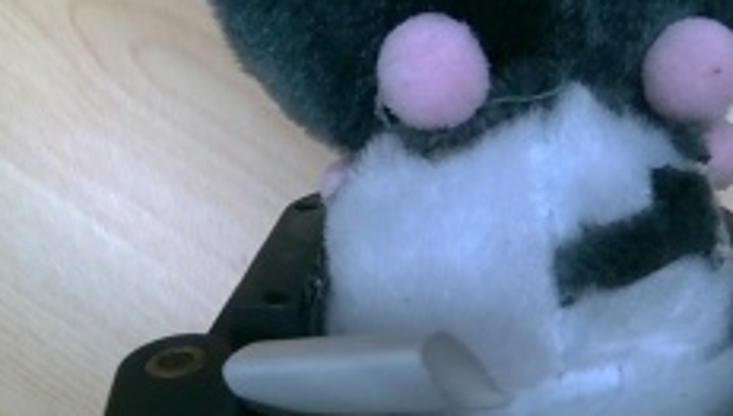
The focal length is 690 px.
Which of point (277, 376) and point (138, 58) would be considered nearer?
point (277, 376)

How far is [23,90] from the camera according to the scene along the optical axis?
20.4cm

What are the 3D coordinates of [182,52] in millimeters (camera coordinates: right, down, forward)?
(-50, -43, 197)

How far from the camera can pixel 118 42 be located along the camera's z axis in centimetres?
20.0

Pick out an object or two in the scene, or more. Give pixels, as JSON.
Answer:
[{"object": "fluffy toy", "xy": [537, 268]}]

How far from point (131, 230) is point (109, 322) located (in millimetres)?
26

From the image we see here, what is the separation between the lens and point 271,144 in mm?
193

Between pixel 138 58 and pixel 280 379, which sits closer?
pixel 280 379

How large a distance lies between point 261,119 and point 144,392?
0.429ft

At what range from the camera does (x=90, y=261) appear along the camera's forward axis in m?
0.201

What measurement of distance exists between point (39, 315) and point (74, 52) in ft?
0.243

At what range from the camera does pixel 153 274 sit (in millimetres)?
198

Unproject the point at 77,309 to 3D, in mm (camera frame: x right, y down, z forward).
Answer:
(-79, 28, 201)

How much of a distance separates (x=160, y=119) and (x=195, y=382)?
139mm

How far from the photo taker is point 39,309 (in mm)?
203

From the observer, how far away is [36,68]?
204 millimetres

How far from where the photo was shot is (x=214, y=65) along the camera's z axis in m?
0.196
